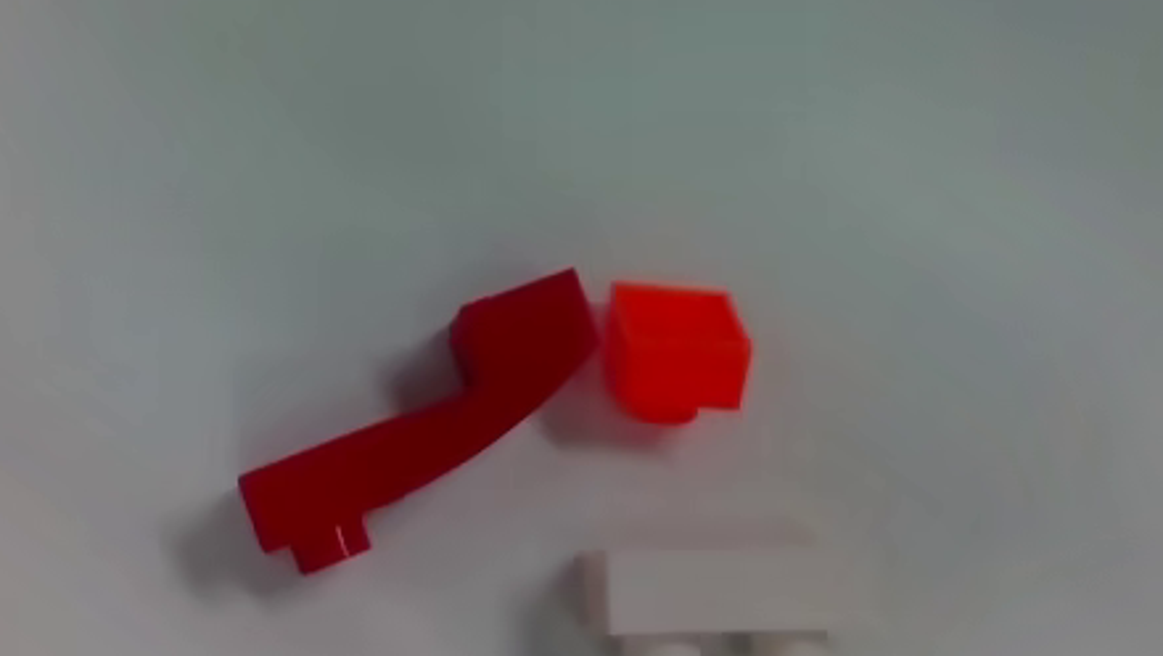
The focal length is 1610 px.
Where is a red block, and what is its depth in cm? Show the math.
Position in the image: (522, 339)
Opposite edges: (261, 545), (585, 298)
Span in pixels = √((585 - 261)² + (545 - 298)²) = 407 px
True span ≈ 4.8 cm
Distance from the camera = focal length · true span / span in pixels = 1610 · 4.8 / 407 = 19.0 cm
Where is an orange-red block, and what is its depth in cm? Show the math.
Position in the image: (680, 350)
Opposite edges: (604, 349), (748, 363)
Span in pixels = √((748 - 604)² + (363 - 349)²) = 145 px
True span ≈ 1.8 cm
Distance from the camera = focal length · true span / span in pixels = 1610 · 1.8 / 145 = 20.0 cm
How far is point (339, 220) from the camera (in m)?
0.21
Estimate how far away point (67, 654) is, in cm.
19.3
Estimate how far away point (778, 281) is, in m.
0.21
